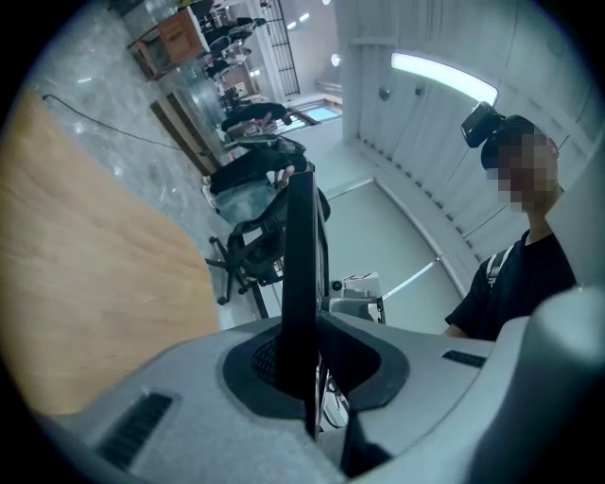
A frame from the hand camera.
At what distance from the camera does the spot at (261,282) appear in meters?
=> It's 1.12 metres away.
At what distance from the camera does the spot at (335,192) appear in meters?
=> It's 2.28 metres away.
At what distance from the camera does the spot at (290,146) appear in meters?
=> It's 1.43 metres away.
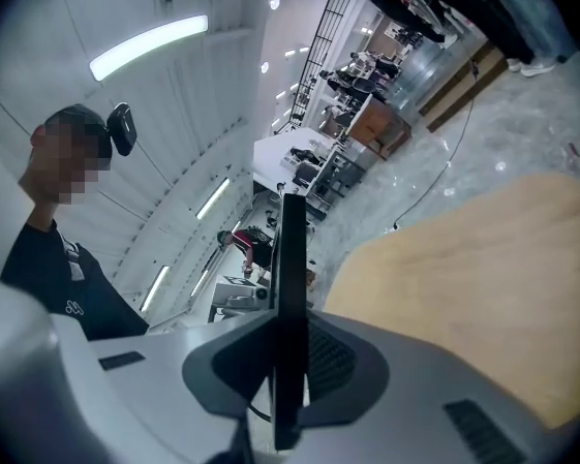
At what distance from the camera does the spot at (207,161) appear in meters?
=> It's 2.52 metres away.
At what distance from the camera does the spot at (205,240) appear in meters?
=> It's 4.20 metres away.
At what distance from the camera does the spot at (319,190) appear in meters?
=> It's 3.88 metres away.
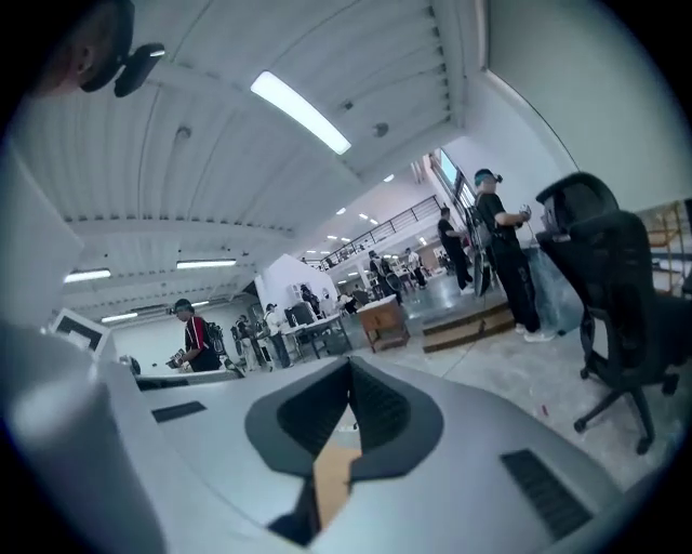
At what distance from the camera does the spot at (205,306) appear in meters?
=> It's 3.83 metres away.
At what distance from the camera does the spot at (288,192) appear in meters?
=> It's 2.23 metres away.
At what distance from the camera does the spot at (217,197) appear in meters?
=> It's 1.65 metres away.
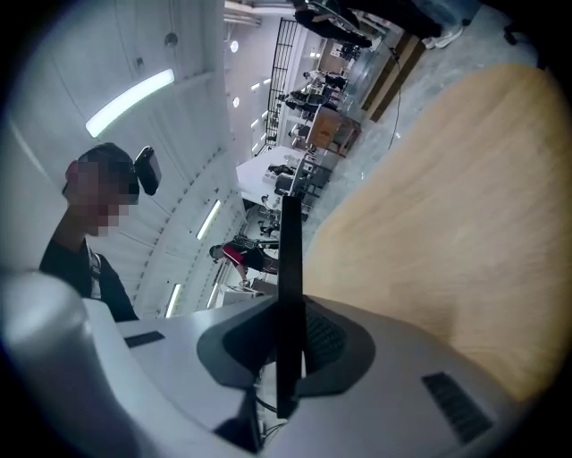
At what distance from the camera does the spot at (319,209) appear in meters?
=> It's 2.80 metres away.
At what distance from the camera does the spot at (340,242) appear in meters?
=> It's 0.42 metres away.
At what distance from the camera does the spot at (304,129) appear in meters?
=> It's 2.78 metres away.
